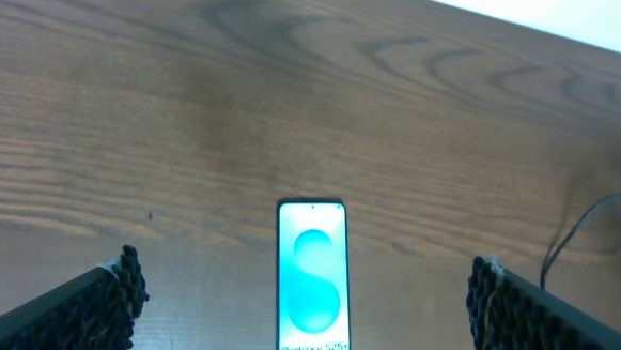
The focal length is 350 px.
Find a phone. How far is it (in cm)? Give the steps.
Pixel: (312, 273)
Opposite edges: (277, 274), (347, 274)
Span in the image = 347 - 277 = 70 px
Physical span ≈ 7.3 cm
Distance from the camera = focal length × physical span / span in the image = 350 × 7.3 / 70 = 36.5 cm
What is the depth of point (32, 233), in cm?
30.3
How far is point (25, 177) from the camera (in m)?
0.31
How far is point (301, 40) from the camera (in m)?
0.42
